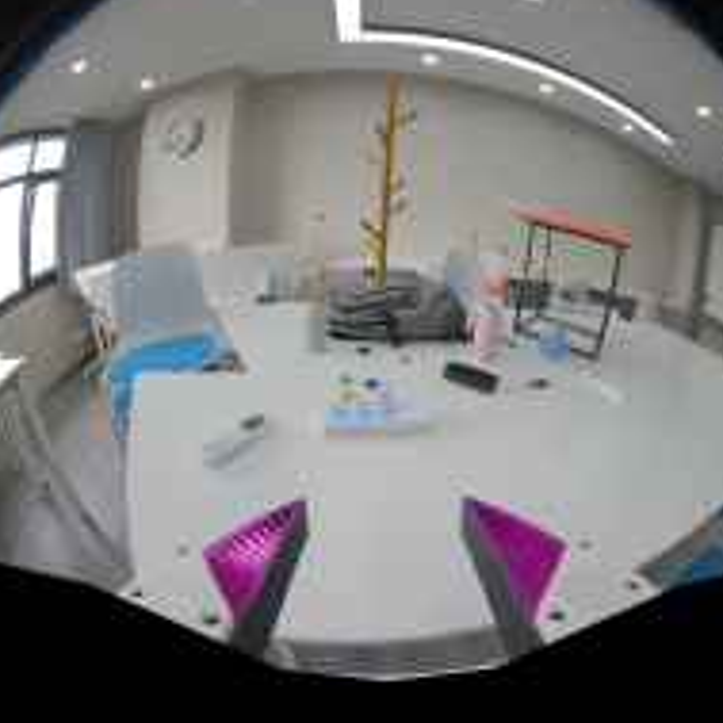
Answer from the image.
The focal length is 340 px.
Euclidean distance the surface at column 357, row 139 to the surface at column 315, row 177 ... 0.52 m
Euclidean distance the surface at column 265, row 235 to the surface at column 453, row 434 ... 2.84 m
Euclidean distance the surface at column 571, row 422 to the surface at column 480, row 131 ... 3.01 m
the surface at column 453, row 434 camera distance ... 0.61 m
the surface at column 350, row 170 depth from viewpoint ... 2.63 m
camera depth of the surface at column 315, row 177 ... 2.66 m
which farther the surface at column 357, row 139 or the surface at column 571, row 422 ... The surface at column 357, row 139
